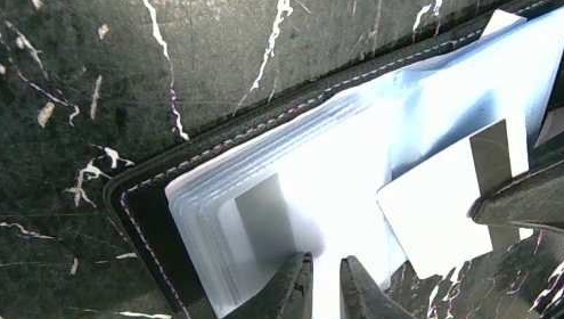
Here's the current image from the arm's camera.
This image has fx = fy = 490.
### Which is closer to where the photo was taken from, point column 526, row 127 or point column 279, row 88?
Point column 279, row 88.

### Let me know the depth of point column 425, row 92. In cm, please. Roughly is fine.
Approx. 14 centimeters.

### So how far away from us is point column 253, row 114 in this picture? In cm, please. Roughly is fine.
Approx. 12 centimeters.

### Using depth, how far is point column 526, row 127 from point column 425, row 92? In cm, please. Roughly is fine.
Approx. 6 centimeters.

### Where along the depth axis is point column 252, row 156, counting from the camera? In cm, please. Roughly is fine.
Approx. 12 centimeters.

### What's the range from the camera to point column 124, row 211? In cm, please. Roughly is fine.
Approx. 12 centimeters.

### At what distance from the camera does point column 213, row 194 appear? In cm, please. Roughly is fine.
Approx. 12 centimeters.

